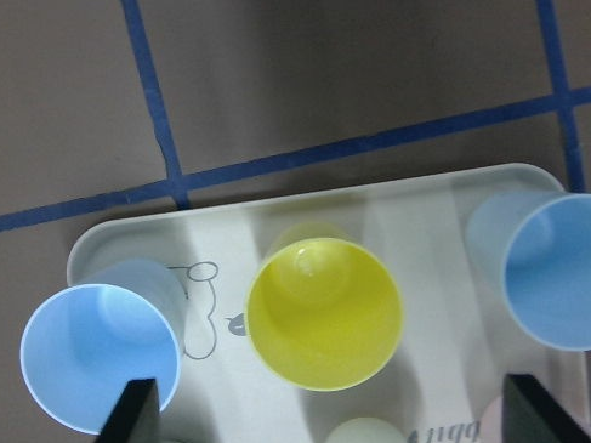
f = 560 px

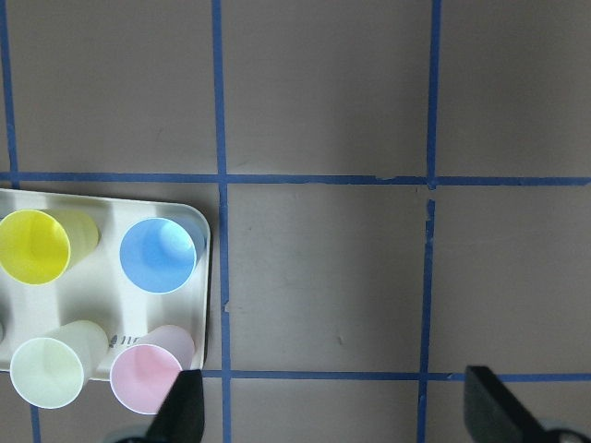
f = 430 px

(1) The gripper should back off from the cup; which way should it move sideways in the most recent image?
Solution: right
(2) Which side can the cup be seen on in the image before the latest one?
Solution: right
